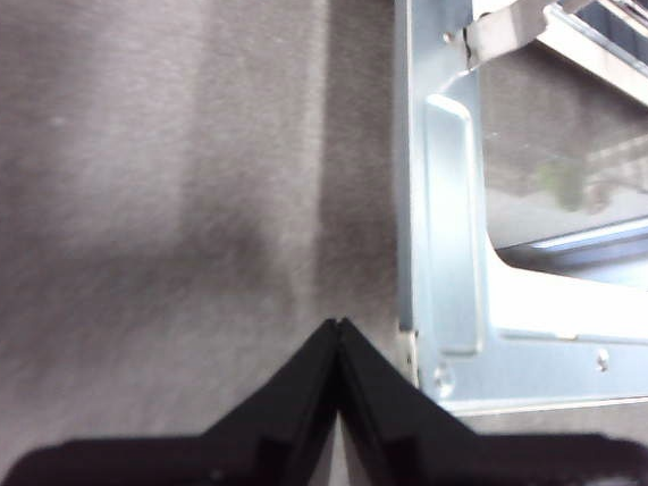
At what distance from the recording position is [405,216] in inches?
4.91

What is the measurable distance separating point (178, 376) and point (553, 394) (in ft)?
0.338

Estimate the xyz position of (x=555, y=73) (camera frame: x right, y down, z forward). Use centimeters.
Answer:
(12.8, -9.4, 28.1)

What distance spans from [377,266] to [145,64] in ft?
0.341

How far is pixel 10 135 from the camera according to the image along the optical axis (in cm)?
13.3

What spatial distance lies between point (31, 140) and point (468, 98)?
11.8 centimetres

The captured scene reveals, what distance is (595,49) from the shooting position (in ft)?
0.710

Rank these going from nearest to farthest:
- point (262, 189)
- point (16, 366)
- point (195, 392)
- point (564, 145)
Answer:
point (16, 366) → point (195, 392) → point (262, 189) → point (564, 145)

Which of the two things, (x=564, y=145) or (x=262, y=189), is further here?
(x=564, y=145)

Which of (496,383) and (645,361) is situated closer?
(496,383)

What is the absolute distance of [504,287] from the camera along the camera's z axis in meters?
0.139

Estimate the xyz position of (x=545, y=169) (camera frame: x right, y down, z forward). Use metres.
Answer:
(0.114, -0.038, 0.262)

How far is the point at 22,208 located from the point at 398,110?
99 millimetres

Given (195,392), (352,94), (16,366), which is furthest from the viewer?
(352,94)

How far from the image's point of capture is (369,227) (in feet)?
0.638

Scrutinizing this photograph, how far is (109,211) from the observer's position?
0.469ft

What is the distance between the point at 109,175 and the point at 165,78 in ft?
0.117

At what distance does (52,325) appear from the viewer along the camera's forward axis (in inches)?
5.18

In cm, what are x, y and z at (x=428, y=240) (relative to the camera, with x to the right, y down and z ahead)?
(2.6, -0.1, 12.5)

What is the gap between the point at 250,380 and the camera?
0.521ft

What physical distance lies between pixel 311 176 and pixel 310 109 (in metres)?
0.025

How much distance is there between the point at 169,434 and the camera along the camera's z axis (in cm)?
14.3

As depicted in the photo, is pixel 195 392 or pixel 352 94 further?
pixel 352 94
